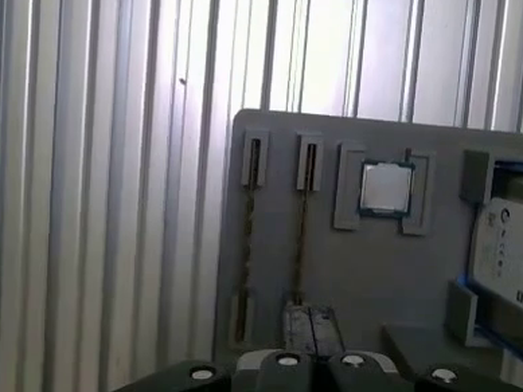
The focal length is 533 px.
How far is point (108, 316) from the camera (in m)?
0.38
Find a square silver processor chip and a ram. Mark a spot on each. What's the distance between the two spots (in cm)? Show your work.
Square silver processor chip: at (384, 189), depth ~ 35.5 cm
Ram: at (302, 242), depth ~ 36.3 cm
Gap in the image plane ~ 6.6 cm
Depth gap = 36.3 - 35.5 = 0.8 cm
Distance = sqrt(gap in the image plane**2 + depth gap**2) = sqrt(6.6**2 + 0.8**2) = 6.6 cm
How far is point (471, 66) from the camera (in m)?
0.37
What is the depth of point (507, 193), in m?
0.33
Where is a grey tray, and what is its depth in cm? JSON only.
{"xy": [372, 276], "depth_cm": 37.1}
